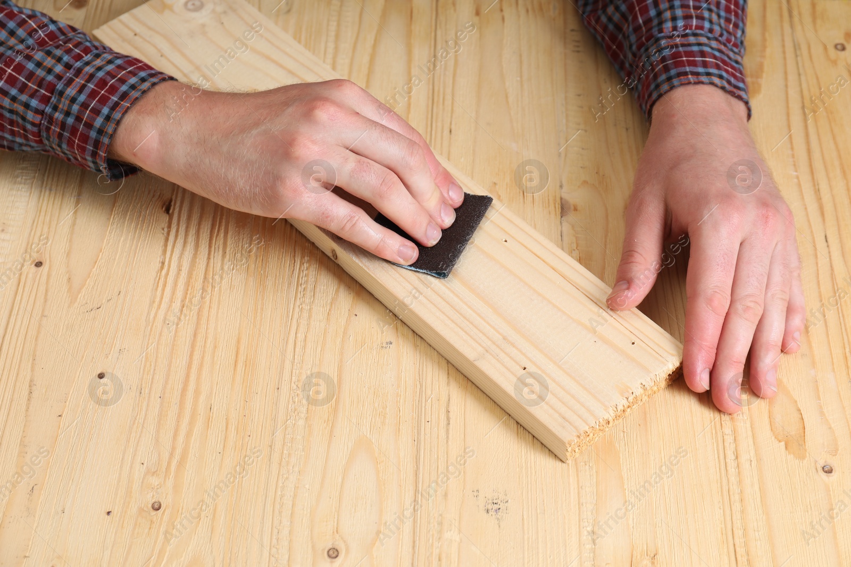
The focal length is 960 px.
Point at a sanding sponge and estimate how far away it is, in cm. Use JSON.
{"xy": [449, 239], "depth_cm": 69.8}
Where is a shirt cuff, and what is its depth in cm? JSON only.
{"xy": [96, 107], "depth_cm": 72.2}
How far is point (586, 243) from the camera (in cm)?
74.9
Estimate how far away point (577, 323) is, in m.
0.67
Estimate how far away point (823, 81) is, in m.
0.85
